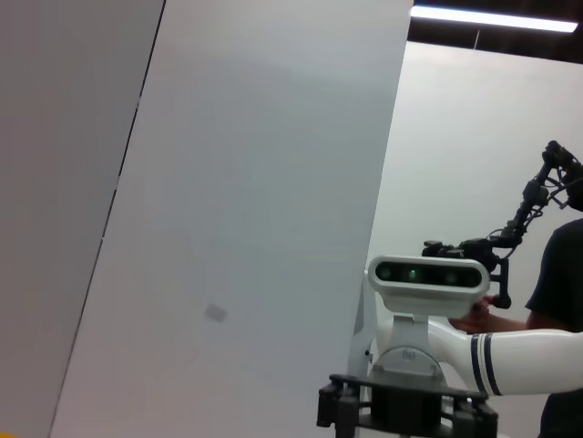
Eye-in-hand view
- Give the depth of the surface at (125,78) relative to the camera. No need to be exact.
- 81 cm
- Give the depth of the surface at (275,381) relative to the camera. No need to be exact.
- 79 cm
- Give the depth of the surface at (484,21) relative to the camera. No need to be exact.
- 437 cm
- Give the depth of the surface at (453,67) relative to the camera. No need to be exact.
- 374 cm
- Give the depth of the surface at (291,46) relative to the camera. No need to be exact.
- 87 cm
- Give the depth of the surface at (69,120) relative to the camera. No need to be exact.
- 70 cm
